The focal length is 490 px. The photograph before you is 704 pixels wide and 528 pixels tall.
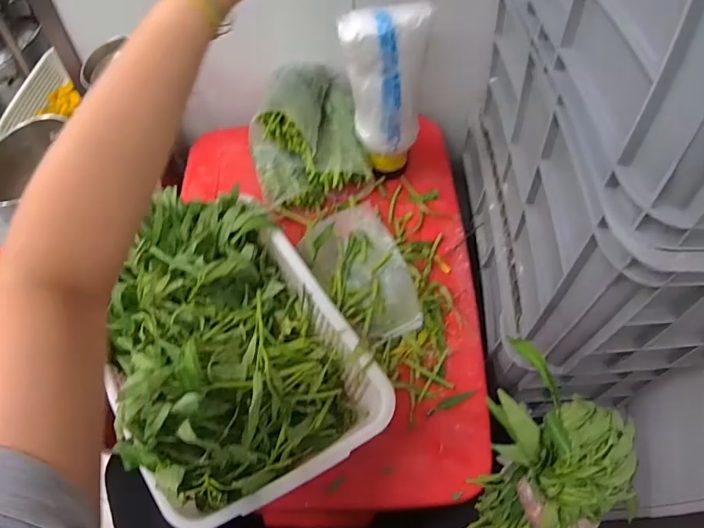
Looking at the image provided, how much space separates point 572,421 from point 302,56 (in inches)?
32.92

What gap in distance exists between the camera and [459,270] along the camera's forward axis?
0.74 meters

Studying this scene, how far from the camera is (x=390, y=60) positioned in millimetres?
588

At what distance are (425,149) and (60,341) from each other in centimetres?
73.6

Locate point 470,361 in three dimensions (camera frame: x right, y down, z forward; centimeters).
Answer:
(17.1, 13.8, 67.3)

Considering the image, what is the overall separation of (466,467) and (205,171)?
0.65 meters

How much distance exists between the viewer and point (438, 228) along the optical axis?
2.539 feet

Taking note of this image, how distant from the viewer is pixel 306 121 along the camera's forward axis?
2.400ft

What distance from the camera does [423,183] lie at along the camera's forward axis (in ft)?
2.70

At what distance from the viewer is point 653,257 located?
334mm

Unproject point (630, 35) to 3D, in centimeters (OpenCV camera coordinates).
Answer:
(21.4, -16.9, 29.0)

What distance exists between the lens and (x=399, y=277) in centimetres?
70.5

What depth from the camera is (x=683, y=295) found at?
0.42 meters

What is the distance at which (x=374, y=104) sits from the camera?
0.65 meters

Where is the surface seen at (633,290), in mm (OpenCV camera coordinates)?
(259, 23, 388)

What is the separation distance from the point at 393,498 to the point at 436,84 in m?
0.73

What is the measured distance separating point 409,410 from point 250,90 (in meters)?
0.68

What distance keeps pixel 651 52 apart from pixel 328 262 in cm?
53.8
